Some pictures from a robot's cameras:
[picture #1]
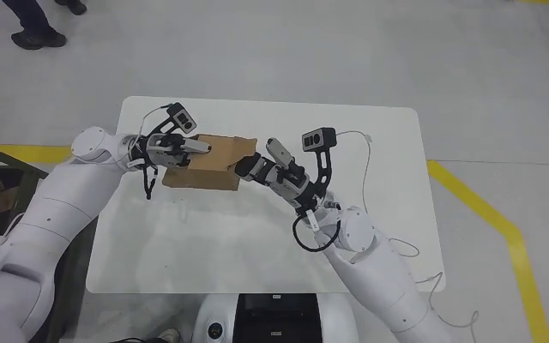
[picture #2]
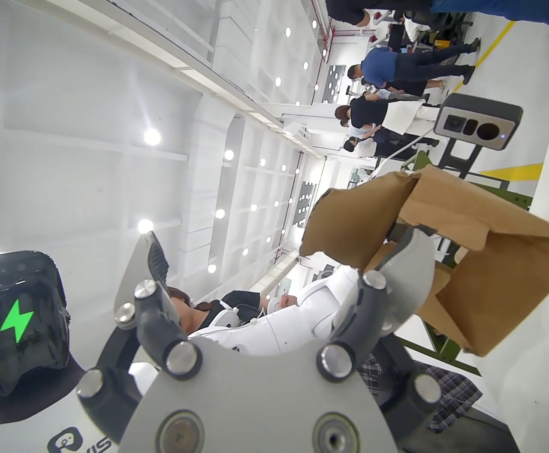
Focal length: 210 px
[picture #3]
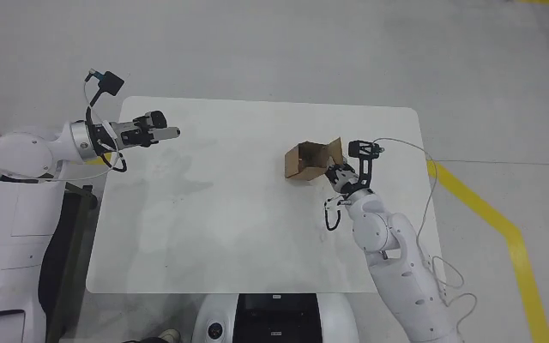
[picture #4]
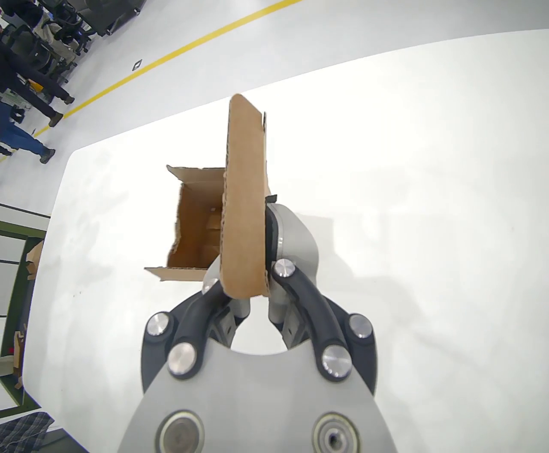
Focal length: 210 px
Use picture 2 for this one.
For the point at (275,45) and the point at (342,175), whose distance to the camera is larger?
the point at (342,175)
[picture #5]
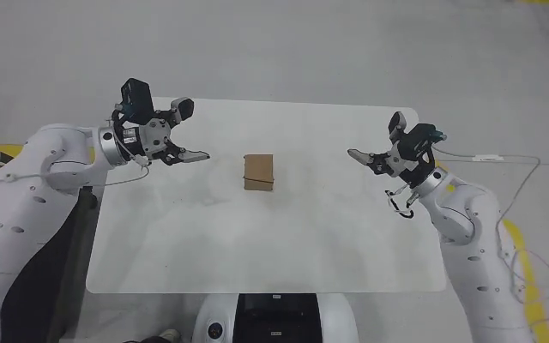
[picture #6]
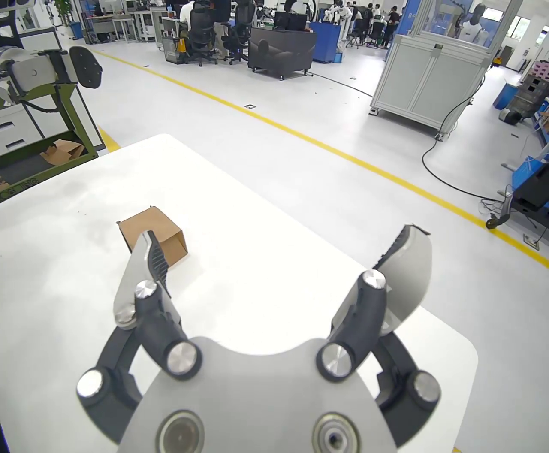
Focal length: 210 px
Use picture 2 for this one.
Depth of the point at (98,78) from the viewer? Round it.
roughly 8 ft
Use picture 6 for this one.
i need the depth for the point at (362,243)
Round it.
roughly 4 ft
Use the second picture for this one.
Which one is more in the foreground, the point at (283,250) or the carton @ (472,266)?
the carton @ (472,266)
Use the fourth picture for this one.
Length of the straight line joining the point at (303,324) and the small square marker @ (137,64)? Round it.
roughly 8 ft
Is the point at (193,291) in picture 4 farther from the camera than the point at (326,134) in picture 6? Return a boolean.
false
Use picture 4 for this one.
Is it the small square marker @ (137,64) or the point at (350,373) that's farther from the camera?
the small square marker @ (137,64)
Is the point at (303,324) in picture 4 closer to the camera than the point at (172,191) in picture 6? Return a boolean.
true
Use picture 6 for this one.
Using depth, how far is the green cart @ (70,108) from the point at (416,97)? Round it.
roughly 9 ft
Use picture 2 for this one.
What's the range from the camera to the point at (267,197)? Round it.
roughly 20 ft
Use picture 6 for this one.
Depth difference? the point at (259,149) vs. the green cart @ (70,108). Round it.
roughly 3 ft
